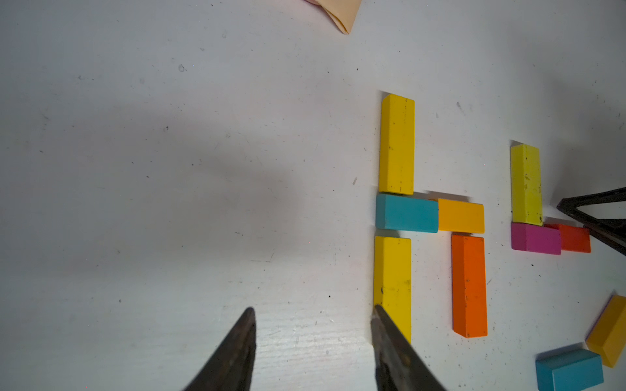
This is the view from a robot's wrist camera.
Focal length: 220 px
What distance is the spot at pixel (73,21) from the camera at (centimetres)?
15.7 cm
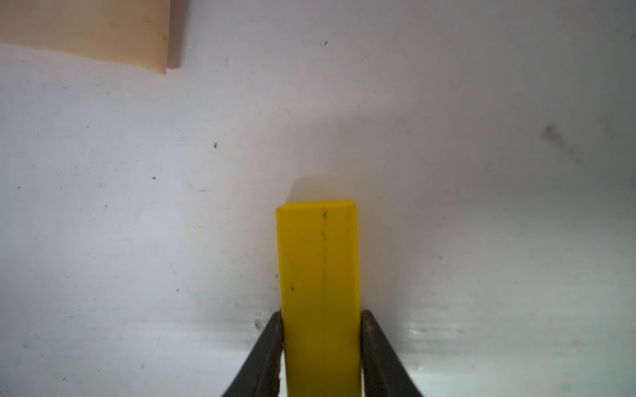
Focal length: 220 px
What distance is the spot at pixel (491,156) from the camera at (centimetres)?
8.3 cm
